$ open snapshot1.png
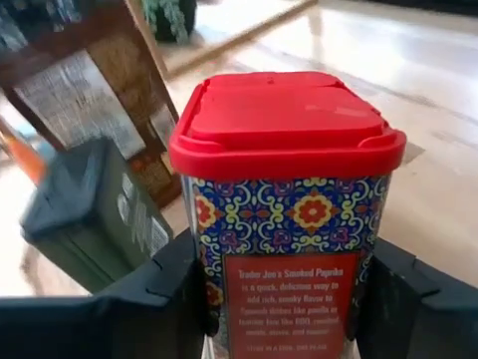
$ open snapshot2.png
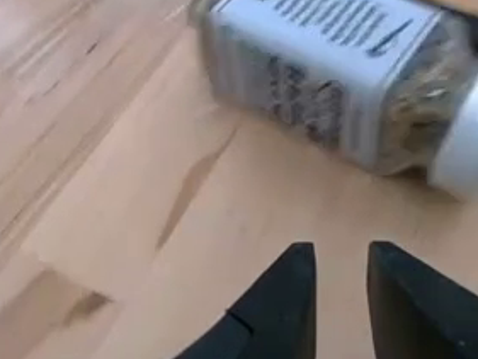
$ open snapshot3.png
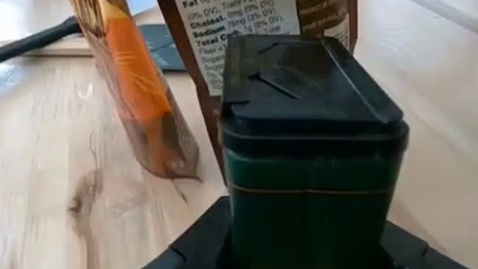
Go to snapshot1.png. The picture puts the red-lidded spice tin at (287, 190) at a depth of 61 millimetres.
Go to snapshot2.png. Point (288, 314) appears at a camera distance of 74 millimetres.
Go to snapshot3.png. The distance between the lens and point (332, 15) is 151 millimetres.
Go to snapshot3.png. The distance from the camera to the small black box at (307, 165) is 62 millimetres.
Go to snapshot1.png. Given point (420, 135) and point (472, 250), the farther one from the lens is point (420, 135).
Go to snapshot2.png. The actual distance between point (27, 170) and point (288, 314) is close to 154 millimetres.
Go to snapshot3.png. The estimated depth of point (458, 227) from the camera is 144 millimetres.
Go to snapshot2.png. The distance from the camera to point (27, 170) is 204 millimetres.
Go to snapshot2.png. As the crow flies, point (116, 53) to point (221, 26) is 67 millimetres.
